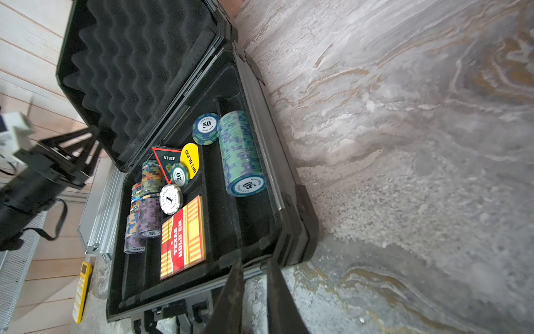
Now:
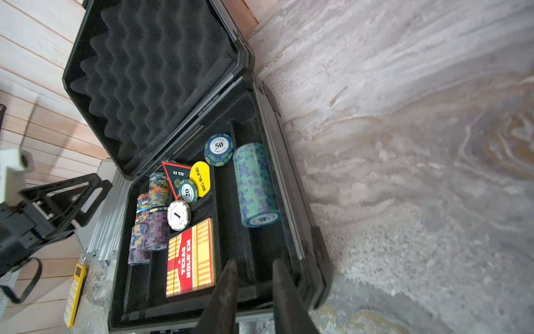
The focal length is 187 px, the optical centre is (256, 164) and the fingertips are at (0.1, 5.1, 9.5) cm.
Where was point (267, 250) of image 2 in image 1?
[255, 220]
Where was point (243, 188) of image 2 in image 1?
[226, 155]
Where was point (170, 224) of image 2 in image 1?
[163, 209]
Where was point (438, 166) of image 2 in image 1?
[428, 106]
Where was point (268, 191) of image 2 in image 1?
[251, 154]
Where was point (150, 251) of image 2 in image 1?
[146, 238]
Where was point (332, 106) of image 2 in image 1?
[317, 67]
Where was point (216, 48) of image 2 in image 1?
[198, 24]
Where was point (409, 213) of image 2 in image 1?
[399, 160]
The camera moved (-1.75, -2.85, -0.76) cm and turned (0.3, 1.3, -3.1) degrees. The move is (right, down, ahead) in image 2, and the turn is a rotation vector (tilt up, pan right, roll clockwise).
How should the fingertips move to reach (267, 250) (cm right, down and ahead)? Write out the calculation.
In image 1: (255, 220)
Lens distortion: small
Corrected for the turn = (255, 220) rotated by (-0.3, -1.3, 3.1) degrees = (248, 221)
Parallax in y = 221 - 250 = -29 px
Pixels from centre = 221 - 164 = 57 px
Depth = (focal length * move down - pixels from centre * move ahead) / parallax = (187 * (-2.85) - 57 * (-0.76)) / (-29) = (-532.95 - (-43.32)) / (-29) = -489.63 / (-29) = 16.9 cm
Right of the camera: about 1.1 cm
Down from the camera: about 7.3 cm
Offset = (right, down, depth) - fingertips = (1.1, 7.3, 16.9) - (0.1, 5.1, 9.5) = (1.0, 2.2, 7.4) cm
If I closed now, would that point be between the fingertips? no
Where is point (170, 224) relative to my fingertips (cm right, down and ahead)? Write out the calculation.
In image 1: (163, 209)
Lens distortion: small
Corrected for the turn = (163, 209) rotated by (-0.3, -1.3, 3.1) degrees = (155, 205)
Parallax in y = 205 - 224 = -19 px
Pixels from centre = 205 - 164 = 41 px
Depth = (focal length * move down - pixels from centre * move ahead) / parallax = (187 * (-2.85) - 41 * (-0.76)) / (-19) = (-532.95 - (-31.16)) / (-19) = -501.79 / (-19) = 26.4 cm
Right of the camera: about -12.1 cm
Down from the camera: about 7.9 cm
Offset = (right, down, depth) - fingertips = (-12.1, 7.9, 26.4) - (0.1, 5.1, 9.5) = (-12.2, 2.8, 16.9) cm
If I closed now, would that point be between the fingertips? no
